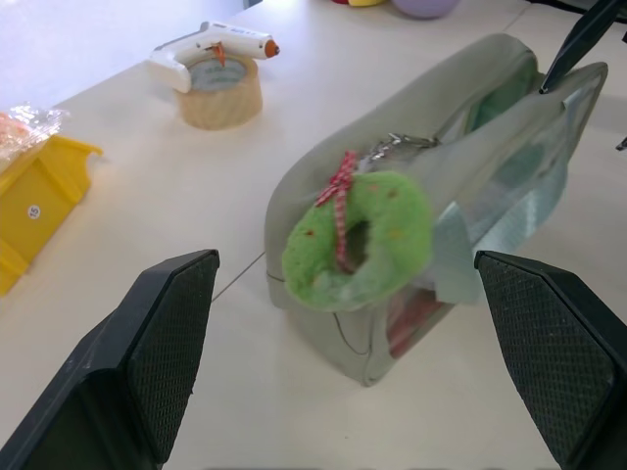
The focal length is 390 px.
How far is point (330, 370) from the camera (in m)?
0.272
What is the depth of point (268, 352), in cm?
28.1
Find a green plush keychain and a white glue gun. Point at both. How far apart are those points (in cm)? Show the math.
Green plush keychain: pixel (384, 222), depth ≈ 15.3 cm
White glue gun: pixel (218, 38), depth ≈ 43.1 cm
Difference in the image plane ≈ 25.5 cm
Depth difference = 43.1 - 15.3 = 27.8 cm
Total distance = sqrt(difference in the image plane^2 + depth difference^2) = sqrt(25.5^2 + 27.8^2) = 37.7 cm
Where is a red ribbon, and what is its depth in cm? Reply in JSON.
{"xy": [340, 183], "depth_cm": 16.6}
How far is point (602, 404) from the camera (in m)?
0.060
